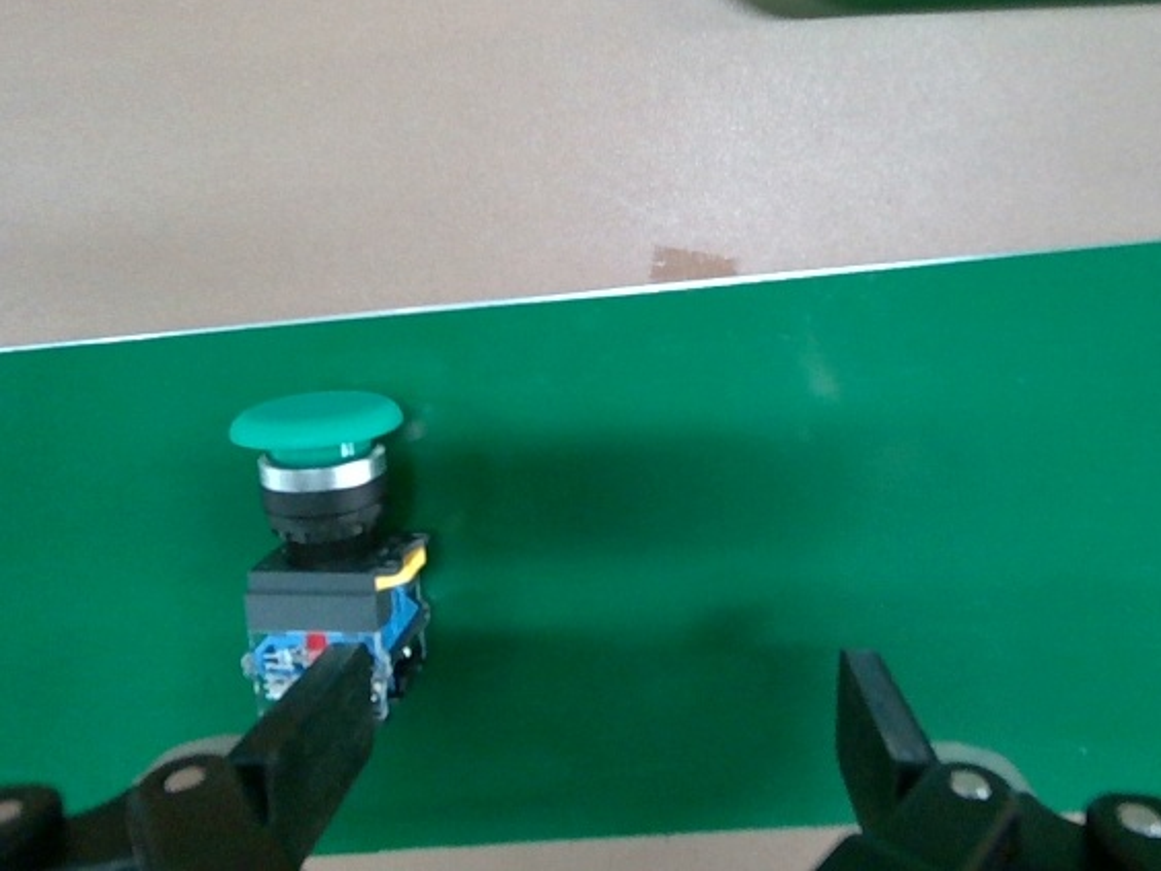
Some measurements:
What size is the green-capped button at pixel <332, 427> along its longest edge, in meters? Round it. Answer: 0.04 m
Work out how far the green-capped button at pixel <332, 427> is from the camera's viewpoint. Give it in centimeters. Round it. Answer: 19 cm
